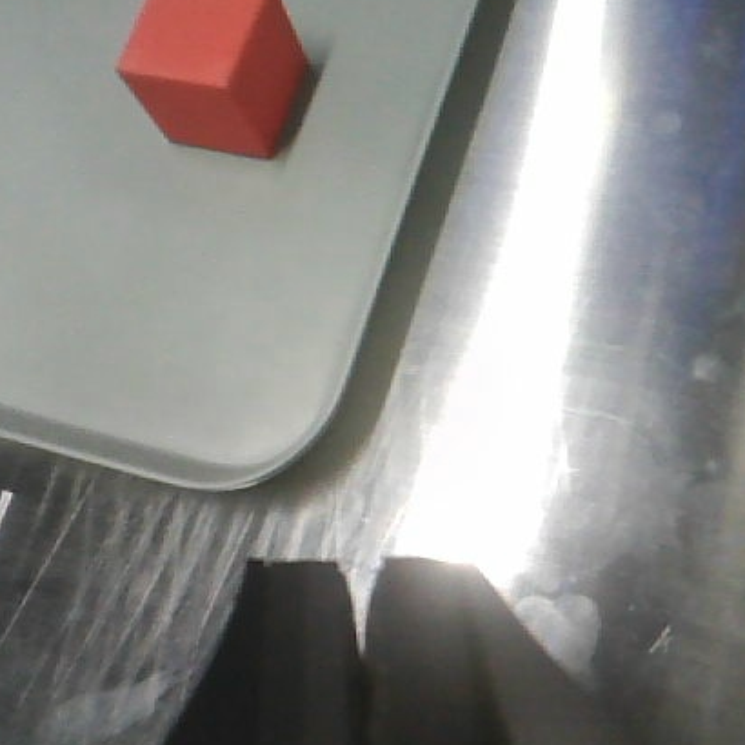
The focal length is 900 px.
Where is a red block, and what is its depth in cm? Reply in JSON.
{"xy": [213, 66], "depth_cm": 23.5}
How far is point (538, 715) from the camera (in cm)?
8.1
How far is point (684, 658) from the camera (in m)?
0.201
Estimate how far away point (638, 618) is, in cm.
20.6
